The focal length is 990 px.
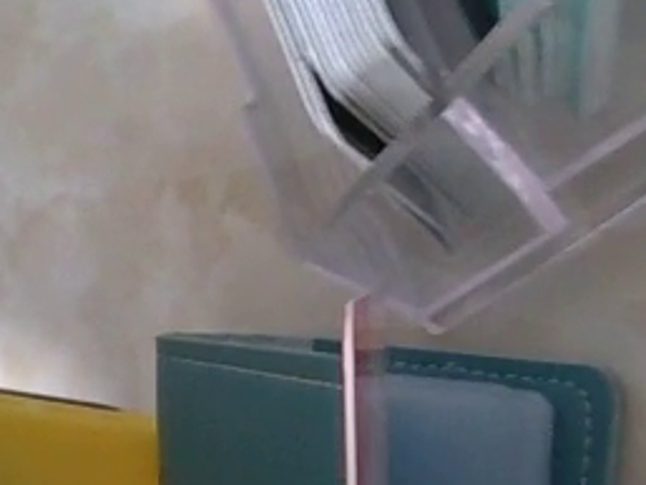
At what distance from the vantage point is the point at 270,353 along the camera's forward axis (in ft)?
0.456

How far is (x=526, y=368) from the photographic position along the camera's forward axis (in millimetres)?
148

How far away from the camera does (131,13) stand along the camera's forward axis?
0.232m

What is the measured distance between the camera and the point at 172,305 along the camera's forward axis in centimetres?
21.7

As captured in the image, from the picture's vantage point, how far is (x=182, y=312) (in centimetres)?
21.5

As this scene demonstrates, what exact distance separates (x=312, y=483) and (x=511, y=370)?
39mm

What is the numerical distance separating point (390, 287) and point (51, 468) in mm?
71

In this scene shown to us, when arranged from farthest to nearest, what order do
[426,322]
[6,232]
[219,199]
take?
1. [6,232]
2. [219,199]
3. [426,322]

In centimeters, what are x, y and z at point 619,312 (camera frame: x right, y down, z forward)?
(4.3, 1.0, 14.3)

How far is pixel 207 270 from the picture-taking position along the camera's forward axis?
20.9 centimetres

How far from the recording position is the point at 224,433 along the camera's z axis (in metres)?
0.147

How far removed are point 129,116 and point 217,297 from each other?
2.02 inches

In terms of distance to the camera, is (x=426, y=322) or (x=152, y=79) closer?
(x=426, y=322)

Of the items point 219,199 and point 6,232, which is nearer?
point 219,199

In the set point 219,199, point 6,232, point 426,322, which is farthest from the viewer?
point 6,232

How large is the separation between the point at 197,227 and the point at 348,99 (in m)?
0.109

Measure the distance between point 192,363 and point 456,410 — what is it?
0.143 ft

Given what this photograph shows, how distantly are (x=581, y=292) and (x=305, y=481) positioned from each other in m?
0.051

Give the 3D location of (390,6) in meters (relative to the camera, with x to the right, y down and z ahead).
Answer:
(0.007, -0.024, 0.105)

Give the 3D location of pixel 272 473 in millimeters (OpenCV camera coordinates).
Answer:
(-7, 33, 137)

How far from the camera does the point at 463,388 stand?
0.143 meters

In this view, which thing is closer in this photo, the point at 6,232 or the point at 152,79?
the point at 152,79

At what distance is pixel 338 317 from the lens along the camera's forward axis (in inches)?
7.16
